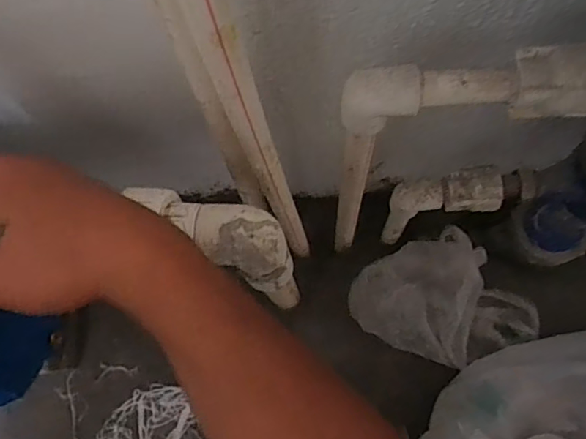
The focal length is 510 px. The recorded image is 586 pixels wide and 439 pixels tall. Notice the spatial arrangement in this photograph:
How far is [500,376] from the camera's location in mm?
556

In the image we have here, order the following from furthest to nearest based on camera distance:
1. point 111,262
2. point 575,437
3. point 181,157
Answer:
point 181,157 > point 575,437 > point 111,262

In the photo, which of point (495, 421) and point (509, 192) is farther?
point (495, 421)

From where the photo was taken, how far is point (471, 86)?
28.1 centimetres

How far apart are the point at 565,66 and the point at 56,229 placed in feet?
0.885

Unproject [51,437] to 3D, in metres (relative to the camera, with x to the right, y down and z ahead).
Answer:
(-0.280, 0.253, 0.611)

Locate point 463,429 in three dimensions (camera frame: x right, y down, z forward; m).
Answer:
(0.174, 0.214, 0.519)

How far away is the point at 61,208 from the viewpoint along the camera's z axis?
0.244 metres

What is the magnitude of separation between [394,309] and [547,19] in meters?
0.330

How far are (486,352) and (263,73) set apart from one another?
15.80 inches

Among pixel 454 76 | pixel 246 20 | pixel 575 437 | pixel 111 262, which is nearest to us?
pixel 111 262

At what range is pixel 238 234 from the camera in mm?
334

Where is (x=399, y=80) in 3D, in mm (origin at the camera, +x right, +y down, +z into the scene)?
(58, -75, 276)

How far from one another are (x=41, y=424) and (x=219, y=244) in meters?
0.433

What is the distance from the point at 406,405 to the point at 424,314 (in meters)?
0.152

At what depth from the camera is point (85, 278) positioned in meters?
0.239

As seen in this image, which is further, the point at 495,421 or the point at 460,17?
the point at 495,421

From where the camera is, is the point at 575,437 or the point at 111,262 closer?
the point at 111,262

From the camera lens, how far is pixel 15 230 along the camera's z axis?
23.9 centimetres

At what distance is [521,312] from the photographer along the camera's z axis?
1.859 feet

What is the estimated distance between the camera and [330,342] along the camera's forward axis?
2.199 ft

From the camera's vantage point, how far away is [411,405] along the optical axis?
0.634 metres

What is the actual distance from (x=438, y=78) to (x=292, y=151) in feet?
0.825
